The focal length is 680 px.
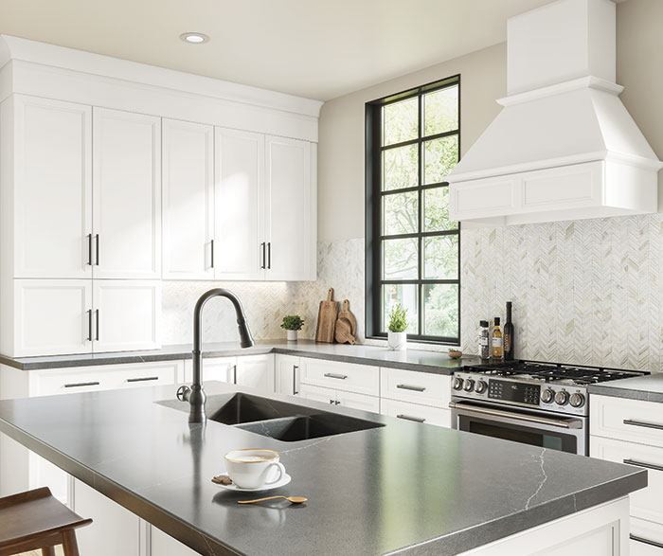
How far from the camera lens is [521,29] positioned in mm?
3717

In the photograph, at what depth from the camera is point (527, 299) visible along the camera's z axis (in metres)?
4.01

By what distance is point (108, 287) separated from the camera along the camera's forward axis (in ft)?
14.4

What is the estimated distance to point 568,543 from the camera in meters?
1.52

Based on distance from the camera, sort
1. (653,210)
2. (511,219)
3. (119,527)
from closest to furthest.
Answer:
(119,527), (653,210), (511,219)

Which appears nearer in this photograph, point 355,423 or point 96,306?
point 355,423

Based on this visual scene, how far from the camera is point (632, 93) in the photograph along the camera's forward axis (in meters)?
3.56

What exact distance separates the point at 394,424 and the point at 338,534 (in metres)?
1.05

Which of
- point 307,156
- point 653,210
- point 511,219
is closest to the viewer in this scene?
point 653,210

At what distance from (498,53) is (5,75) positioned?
3032 mm

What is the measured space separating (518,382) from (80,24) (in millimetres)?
3076

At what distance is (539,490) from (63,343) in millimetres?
3453

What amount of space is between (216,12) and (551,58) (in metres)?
1.81

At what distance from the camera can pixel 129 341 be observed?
175 inches

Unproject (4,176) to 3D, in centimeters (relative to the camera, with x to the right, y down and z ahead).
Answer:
(-205, -63, 429)

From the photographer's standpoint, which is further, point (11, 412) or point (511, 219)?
point (511, 219)

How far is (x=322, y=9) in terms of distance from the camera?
12.1 ft

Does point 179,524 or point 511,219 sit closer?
point 179,524

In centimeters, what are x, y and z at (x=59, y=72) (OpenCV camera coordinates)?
(-169, -128, 425)

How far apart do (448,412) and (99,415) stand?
1975mm

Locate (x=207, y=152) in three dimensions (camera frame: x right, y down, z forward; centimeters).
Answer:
(-88, -90, 490)

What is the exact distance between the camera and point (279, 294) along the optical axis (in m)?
5.72

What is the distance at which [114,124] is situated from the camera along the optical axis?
4453 mm
